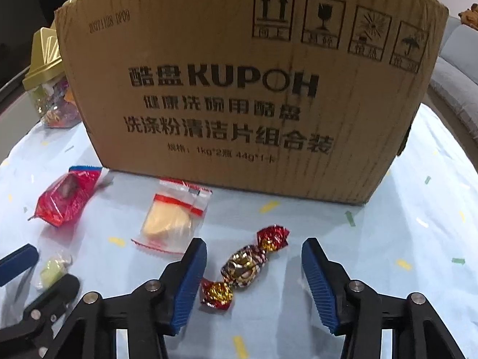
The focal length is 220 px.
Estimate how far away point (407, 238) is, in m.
0.14
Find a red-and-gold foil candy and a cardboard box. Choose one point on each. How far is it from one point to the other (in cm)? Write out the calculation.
Red-and-gold foil candy: at (243, 265), depth ≈ 11.5 cm
Cardboard box: at (282, 74), depth ≈ 9.5 cm
Offset across the image ≈ 9.7 cm
Depth offset = 11.5 − 9.5 = 2.0 cm
Distance = √(offset across the image² + depth offset²) = √(9.7² + 2.0²) = 9.9 cm
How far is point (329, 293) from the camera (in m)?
0.07
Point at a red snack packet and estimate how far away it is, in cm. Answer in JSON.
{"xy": [70, 187], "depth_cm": 14.0}
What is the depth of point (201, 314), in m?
0.11
